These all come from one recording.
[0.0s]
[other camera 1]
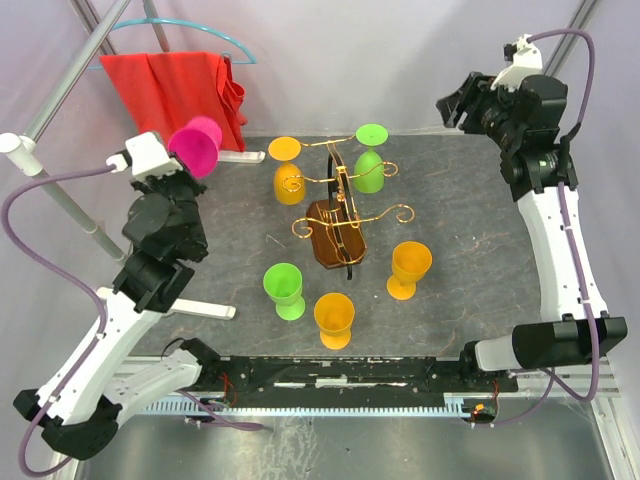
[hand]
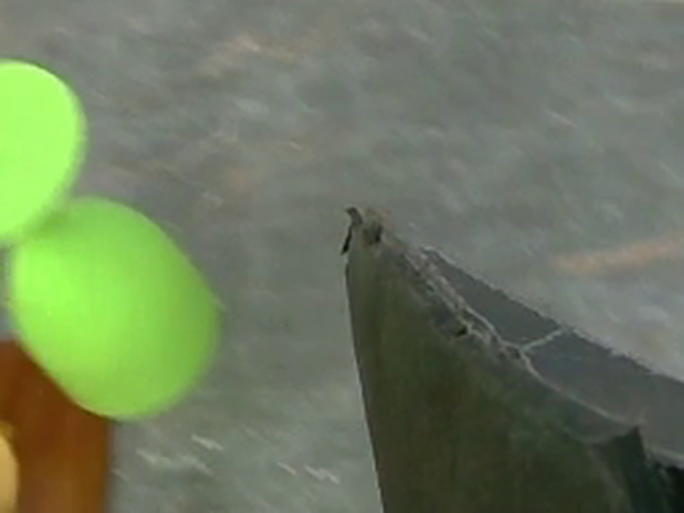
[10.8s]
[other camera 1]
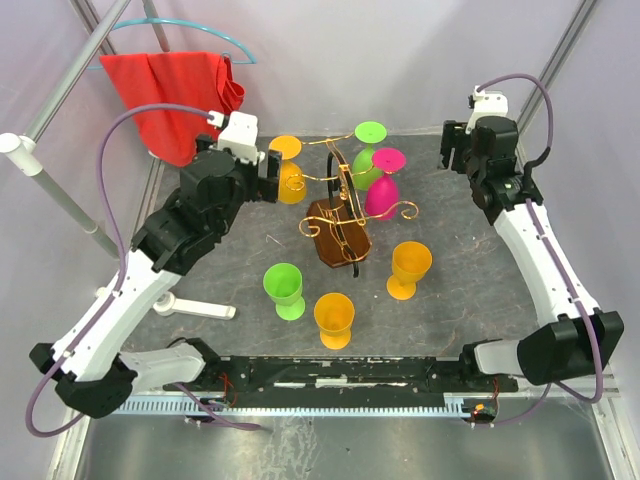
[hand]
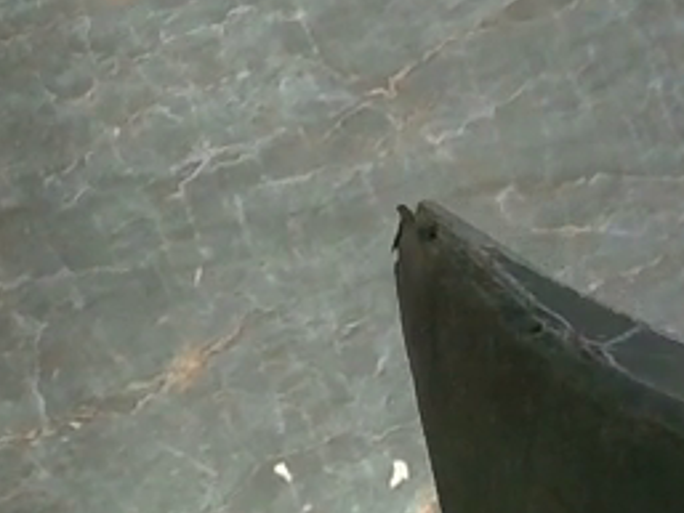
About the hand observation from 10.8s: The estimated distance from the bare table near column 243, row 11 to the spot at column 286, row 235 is 10.5 centimeters.
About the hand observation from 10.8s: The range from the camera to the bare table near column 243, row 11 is 46.6 centimeters.
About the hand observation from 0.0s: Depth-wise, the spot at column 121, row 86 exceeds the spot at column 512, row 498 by 55.7 centimeters.
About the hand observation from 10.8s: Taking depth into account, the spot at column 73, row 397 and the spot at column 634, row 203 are 26.0 centimeters apart.
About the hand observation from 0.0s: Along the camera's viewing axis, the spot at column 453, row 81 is 61.1 centimeters out.
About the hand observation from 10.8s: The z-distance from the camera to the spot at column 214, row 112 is 45.5 centimeters.
